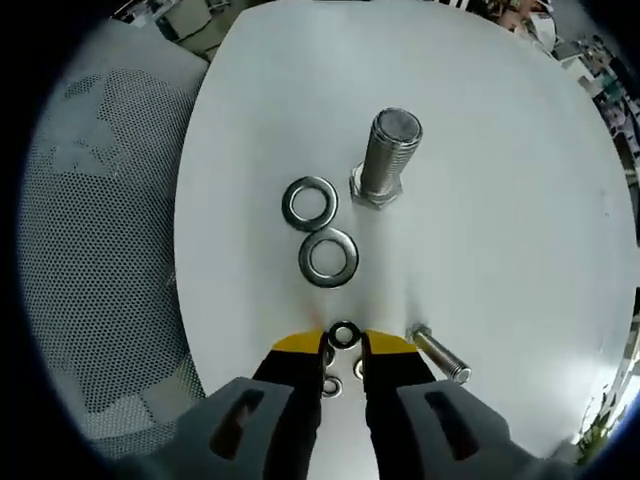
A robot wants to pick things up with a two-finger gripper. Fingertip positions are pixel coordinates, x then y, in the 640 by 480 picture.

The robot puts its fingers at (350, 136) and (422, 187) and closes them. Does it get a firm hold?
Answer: Yes

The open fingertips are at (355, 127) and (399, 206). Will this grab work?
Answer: Yes

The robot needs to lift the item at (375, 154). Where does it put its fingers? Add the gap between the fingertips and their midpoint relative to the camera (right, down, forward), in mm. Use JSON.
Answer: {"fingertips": [[344, 123], [426, 207]], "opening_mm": 60, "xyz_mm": [23, -37, 95]}

